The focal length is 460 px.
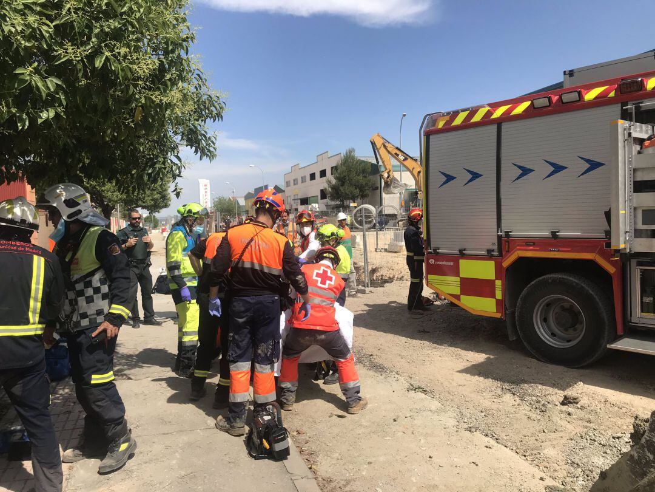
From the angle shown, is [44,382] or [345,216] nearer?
[44,382]

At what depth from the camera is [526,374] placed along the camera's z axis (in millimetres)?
5145

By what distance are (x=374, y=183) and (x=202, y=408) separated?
51600mm

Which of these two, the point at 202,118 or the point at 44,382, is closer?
the point at 44,382

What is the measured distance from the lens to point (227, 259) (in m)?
3.74

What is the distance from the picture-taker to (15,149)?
3.75 metres

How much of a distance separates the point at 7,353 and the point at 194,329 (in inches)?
108

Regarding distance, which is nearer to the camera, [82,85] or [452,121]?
[82,85]

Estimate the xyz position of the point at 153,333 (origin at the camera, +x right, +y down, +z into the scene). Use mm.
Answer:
(-2899, 1462, 7672)

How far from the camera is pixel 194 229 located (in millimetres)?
7086

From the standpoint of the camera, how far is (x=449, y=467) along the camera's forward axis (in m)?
3.28

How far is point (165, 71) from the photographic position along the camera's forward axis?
377 centimetres

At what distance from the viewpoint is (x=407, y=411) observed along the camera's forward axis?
14.0ft

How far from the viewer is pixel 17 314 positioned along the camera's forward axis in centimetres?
274

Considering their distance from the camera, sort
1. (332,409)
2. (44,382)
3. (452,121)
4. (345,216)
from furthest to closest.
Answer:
(345,216) → (452,121) → (332,409) → (44,382)

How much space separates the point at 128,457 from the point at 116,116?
2618mm

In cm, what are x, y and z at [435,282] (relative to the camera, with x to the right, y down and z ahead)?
(156, 52, 664)

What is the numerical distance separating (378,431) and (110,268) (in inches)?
98.9

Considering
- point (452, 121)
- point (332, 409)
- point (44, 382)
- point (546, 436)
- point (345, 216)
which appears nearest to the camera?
point (44, 382)

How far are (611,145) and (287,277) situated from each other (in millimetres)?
3241

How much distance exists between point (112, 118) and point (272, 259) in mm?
1646

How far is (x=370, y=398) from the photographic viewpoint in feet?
15.1

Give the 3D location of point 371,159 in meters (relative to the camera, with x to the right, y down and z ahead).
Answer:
(5.66, -11.13, 59.19)
